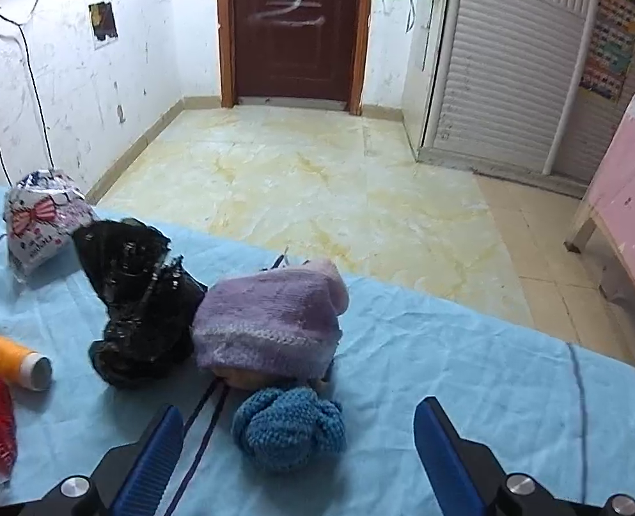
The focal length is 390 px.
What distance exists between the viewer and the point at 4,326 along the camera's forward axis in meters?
0.159

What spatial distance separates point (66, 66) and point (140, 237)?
1.564 metres

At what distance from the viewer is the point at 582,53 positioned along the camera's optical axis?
4.732 feet

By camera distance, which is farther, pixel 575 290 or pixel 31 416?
pixel 575 290

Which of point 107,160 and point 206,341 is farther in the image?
point 107,160

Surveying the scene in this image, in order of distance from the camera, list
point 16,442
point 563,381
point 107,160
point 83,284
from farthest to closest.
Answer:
1. point 107,160
2. point 83,284
3. point 563,381
4. point 16,442

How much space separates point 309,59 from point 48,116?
1631 mm

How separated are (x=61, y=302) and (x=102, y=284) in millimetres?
70

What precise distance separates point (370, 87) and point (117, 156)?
1569 mm

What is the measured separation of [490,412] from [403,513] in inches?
2.35

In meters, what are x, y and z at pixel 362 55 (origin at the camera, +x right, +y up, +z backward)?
(0.289, 1.250, -2.179)

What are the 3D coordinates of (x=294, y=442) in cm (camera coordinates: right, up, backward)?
(-0.7, -5.7, -11.2)

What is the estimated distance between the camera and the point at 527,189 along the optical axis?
6.357ft

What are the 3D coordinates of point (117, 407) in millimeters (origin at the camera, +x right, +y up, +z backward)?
(-82, -60, -137)

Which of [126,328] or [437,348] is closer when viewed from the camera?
[126,328]

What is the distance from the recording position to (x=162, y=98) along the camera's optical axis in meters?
2.123

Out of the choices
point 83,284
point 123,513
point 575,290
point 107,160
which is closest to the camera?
point 123,513

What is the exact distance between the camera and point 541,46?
1.481 meters

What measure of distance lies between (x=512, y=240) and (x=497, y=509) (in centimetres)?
170.6

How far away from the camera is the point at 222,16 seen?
204.0 centimetres

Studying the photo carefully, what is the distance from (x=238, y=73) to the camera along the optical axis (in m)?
2.343

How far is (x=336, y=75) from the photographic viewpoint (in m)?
2.323

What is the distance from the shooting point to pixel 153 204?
5.162 feet
